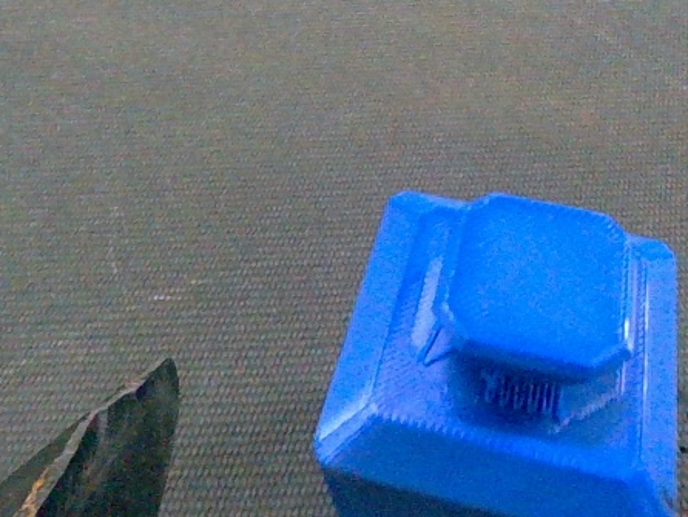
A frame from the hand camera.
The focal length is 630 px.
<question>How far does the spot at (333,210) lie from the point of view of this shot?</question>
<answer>Depth: 188 mm.</answer>
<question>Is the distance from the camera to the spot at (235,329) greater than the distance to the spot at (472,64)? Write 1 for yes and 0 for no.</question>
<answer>0</answer>
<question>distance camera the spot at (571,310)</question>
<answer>I'd estimate 66 mm.</answer>
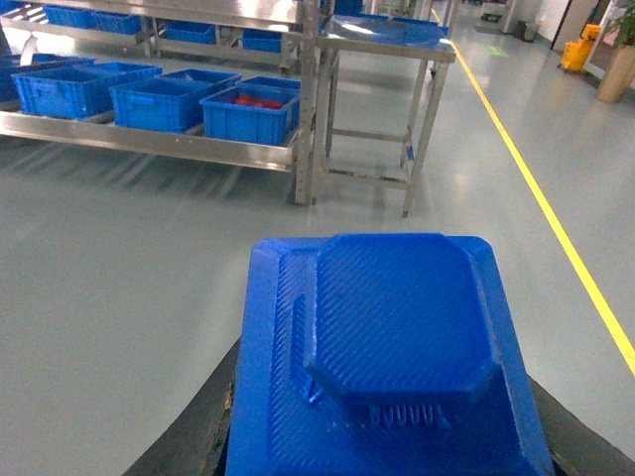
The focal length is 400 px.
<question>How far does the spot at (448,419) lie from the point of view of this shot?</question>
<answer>Depth: 61 mm.</answer>
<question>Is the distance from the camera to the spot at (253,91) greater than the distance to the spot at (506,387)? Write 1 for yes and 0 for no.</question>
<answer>1</answer>
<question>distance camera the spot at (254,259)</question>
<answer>I'd estimate 74 mm.</answer>
